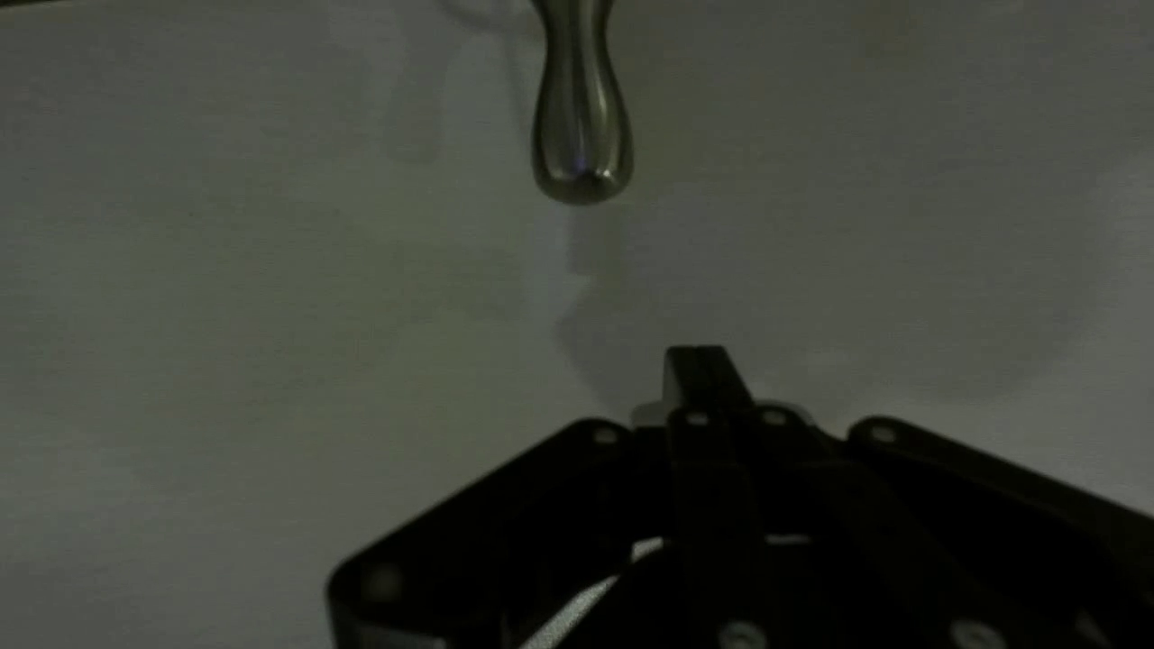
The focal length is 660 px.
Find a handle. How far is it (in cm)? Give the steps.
Pixel: (582, 141)
Edge pixels: (537, 102), (623, 102)
Apparent size = 623 - 537 = 86 px
True size ≈ 2.4 cm
Distance = focal length * true size / apparent size = 660 * 2.4 / 86 = 18.4 cm
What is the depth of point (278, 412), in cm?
34.4
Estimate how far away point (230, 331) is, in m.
0.338
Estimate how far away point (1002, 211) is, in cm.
31.3
